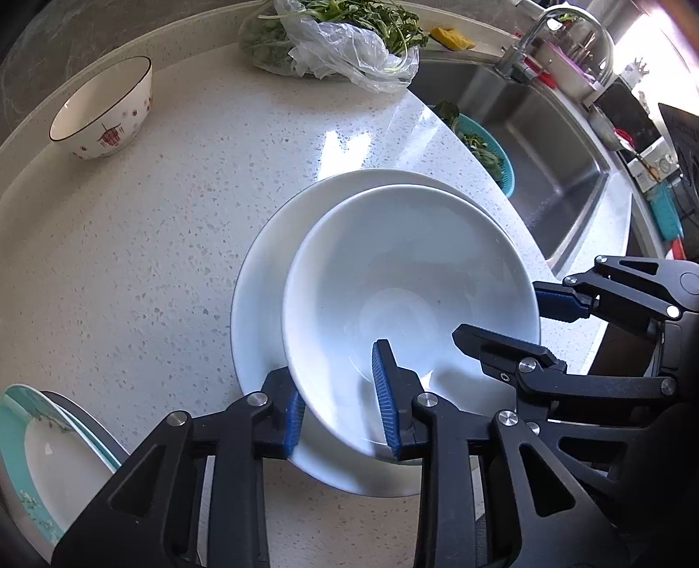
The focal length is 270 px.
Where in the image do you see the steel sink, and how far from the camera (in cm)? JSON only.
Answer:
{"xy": [545, 153], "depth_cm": 62.3}

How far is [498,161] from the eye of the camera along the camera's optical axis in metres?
0.53

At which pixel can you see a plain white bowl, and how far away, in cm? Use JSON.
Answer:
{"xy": [410, 271], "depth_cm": 15.1}

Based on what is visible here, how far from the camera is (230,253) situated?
0.17m

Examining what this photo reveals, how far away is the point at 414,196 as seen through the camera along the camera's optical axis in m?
0.13

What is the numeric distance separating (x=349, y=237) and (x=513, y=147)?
0.86 metres

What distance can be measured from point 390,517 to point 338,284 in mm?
170

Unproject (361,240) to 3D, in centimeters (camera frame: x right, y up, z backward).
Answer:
(0.8, 2.2, -13.0)

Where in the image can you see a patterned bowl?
(104, 109)

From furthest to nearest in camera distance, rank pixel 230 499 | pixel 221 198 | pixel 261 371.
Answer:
1. pixel 221 198
2. pixel 261 371
3. pixel 230 499

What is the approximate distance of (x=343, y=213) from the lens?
0.12 metres

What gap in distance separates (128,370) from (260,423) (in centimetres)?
13.2

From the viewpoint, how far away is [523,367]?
0.10 metres

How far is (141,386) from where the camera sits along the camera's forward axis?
0.428 feet

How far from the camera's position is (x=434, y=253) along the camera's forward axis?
14.7 centimetres

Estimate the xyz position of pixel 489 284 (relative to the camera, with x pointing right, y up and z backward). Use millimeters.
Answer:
(87, 1, -147)

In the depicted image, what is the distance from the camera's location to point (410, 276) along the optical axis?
0.500ft

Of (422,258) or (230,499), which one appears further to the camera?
(422,258)

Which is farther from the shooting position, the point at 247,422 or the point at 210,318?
the point at 210,318

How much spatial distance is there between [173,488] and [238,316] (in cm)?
8.2

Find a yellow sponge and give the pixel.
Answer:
[452, 38]

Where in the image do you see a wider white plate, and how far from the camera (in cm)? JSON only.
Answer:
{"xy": [271, 261], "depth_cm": 12.6}
